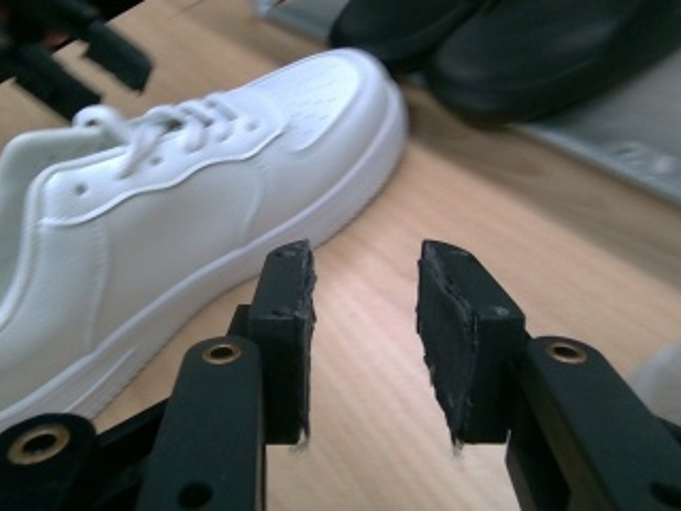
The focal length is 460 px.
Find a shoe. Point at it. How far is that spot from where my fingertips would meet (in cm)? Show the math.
Where the fingertips would meet: pixel (365, 282), depth ≈ 11.2 cm
Shoe: pixel (137, 211), depth ≈ 18.3 cm
Ahead = object depth - fingertip depth = 18.3 - 11.2 = 7.1 cm
Right of the fingertips ≈ -8.5 cm
Down from the fingertips ≈ -2.4 cm
Straight-line distance = √(ahead² + right² + down²) = √(7.1² + (-8.5)² + (-2.4)²) = 11.3 cm
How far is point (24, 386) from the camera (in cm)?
19.0
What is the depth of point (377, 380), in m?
0.203
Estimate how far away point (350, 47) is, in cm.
29.9
